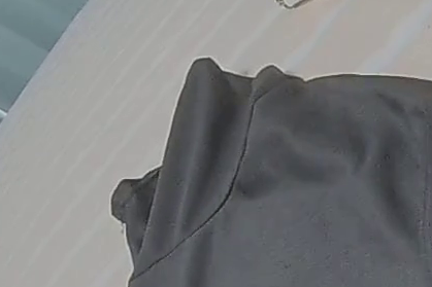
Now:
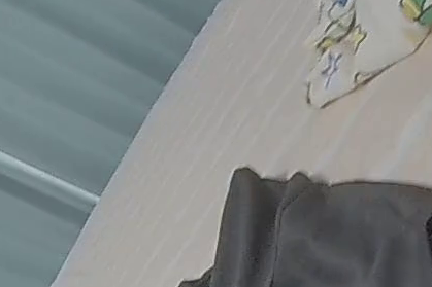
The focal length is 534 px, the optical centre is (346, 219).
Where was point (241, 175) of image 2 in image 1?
[201, 66]
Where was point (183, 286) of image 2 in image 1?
[121, 187]
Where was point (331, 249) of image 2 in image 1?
[313, 143]
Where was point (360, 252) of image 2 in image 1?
[348, 146]
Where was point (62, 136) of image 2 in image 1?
out of view
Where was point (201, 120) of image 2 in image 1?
[140, 26]
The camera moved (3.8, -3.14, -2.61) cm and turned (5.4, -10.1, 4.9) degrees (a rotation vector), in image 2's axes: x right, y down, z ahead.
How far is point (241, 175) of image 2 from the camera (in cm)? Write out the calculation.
Same point in image 1: (201, 66)
Lens distortion: too large to triangulate
Depth by eye ≈ 40.9 cm
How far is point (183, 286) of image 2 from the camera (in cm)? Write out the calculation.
Same point in image 1: (121, 187)
Lens distortion: too large to triangulate
Depth by eye ≈ 43.0 cm
